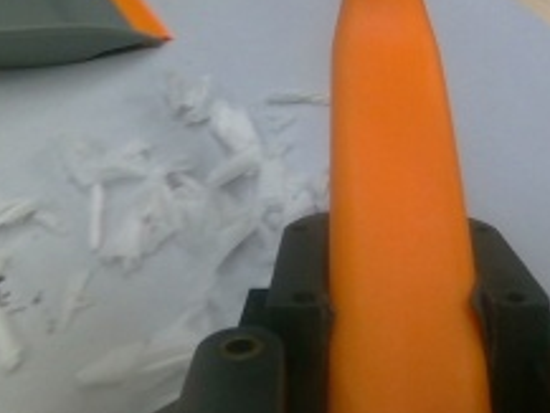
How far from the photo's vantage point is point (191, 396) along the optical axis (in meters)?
0.064

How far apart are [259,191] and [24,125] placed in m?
0.104

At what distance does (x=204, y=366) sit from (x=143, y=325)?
0.405 feet

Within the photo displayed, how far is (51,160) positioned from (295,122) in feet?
0.332

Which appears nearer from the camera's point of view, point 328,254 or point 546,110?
point 328,254

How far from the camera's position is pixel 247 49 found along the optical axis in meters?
0.281

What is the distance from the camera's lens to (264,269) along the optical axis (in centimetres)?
20.0

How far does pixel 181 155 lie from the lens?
0.234 meters

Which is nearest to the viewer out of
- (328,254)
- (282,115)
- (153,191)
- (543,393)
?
(543,393)

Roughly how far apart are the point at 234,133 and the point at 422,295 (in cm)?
17.4

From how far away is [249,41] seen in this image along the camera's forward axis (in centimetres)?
28.5

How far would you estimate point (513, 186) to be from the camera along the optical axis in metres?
0.229

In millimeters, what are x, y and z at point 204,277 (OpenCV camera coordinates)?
(-25, 25, 198)

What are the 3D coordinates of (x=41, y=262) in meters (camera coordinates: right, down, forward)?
(-0.081, 0.020, 0.202)

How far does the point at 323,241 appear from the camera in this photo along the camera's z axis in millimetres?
98

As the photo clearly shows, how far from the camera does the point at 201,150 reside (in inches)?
9.31

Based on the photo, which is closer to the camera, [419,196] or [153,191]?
[419,196]
